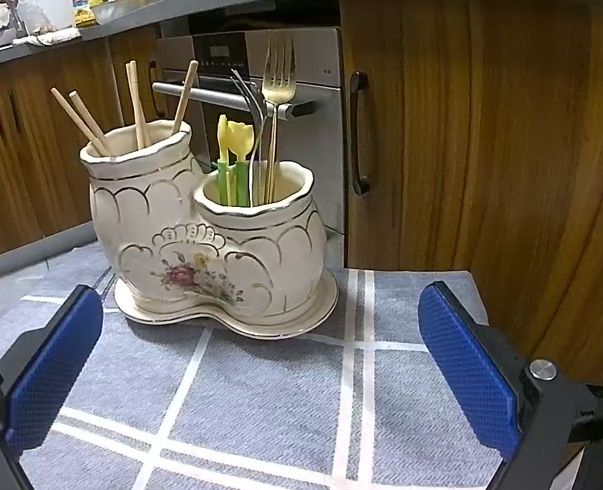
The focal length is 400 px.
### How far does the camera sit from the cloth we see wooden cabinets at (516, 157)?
around 31.9 centimetres

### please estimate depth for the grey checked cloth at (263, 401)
around 25.0 centimetres

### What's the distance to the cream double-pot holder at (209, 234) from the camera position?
around 24.7 centimetres

